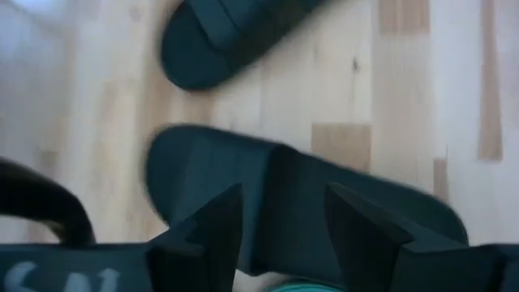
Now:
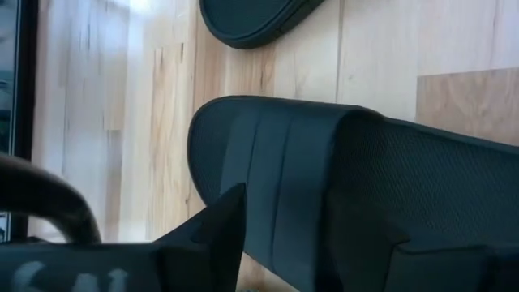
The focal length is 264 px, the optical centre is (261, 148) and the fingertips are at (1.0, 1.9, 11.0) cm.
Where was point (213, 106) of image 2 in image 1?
[170, 133]
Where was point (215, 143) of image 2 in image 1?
[171, 163]
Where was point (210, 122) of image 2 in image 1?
[167, 146]
